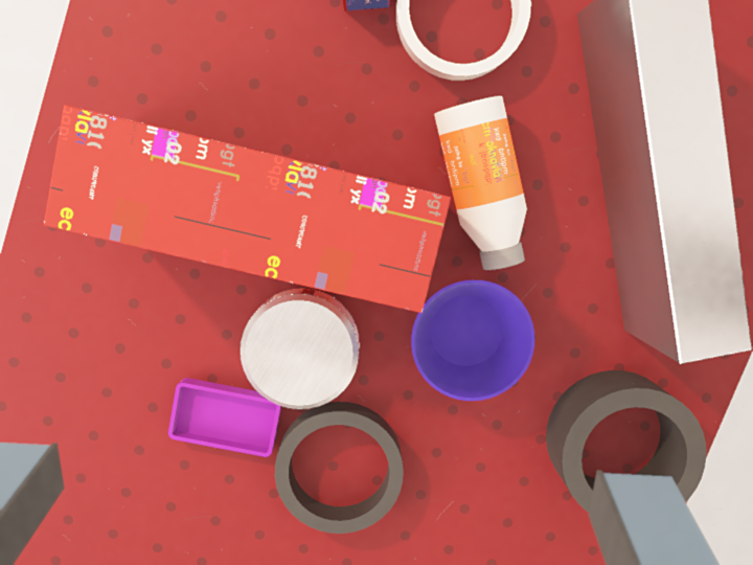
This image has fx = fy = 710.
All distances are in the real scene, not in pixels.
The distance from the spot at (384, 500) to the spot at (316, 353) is 12.8 cm.
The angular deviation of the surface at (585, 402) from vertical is 1°.
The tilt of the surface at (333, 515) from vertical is 1°.
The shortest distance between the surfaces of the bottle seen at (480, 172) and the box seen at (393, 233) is 1.2 cm.
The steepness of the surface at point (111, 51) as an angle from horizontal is 0°.
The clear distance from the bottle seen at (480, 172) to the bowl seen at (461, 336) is 1.0 cm.
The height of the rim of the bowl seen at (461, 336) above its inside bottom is 3.4 cm.
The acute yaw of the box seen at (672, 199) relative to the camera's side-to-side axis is 79°.
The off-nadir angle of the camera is 8°.
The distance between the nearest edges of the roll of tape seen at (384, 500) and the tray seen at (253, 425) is 0.5 cm.
